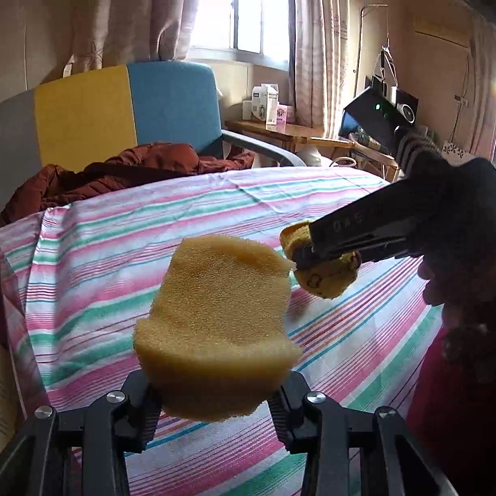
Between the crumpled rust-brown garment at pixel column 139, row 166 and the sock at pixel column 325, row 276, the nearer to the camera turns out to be the sock.
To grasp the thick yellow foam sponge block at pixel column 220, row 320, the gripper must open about 2.1 in.
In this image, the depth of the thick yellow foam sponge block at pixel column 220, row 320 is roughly 3.3 in.
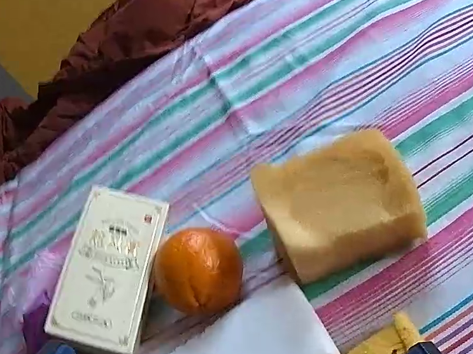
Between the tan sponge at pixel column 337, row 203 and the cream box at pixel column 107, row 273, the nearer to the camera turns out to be the tan sponge.
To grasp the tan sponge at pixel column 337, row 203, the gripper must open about 2.8 in.
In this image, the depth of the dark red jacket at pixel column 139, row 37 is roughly 19.0 in.
